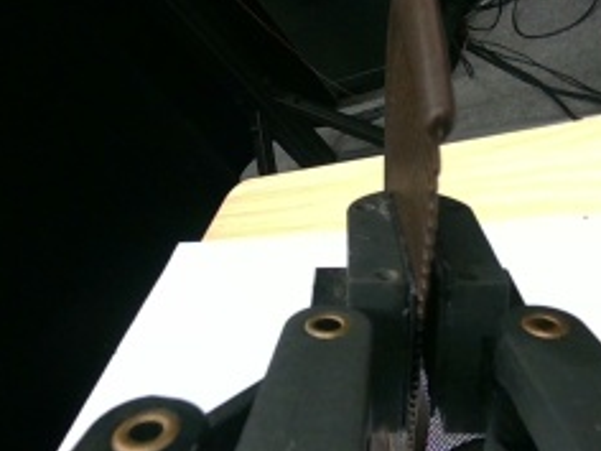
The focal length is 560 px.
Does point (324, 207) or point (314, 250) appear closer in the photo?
point (314, 250)

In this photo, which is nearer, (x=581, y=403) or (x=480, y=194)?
(x=581, y=403)

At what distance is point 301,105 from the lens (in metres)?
1.529

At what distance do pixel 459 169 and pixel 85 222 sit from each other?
1023mm

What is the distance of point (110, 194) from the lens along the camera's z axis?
1308mm

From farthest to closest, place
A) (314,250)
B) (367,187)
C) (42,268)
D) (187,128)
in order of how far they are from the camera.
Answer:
(187,128), (42,268), (367,187), (314,250)

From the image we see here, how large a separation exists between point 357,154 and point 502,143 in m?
1.287

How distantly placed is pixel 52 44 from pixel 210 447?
4.333 ft

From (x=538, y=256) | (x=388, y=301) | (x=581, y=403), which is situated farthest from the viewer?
(x=538, y=256)

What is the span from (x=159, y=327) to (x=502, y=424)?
1.494ft

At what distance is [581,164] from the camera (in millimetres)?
343

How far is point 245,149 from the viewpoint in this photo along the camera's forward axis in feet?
5.469

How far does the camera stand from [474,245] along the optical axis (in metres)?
0.089

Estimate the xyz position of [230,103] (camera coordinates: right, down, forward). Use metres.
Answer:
(-0.199, -0.356, 1.623)

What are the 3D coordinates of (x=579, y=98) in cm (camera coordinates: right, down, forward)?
(65.8, -30.1, 123.3)

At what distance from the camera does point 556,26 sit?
4.729 feet

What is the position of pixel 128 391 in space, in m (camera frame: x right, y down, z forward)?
(-0.138, 0.134, 0.471)

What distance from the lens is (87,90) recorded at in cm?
127.1

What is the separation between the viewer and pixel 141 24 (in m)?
1.387

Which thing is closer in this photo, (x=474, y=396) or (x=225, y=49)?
(x=474, y=396)

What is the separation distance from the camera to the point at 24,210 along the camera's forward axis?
115.2cm

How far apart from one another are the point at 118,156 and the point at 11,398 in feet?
1.792

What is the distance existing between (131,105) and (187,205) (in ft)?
0.931
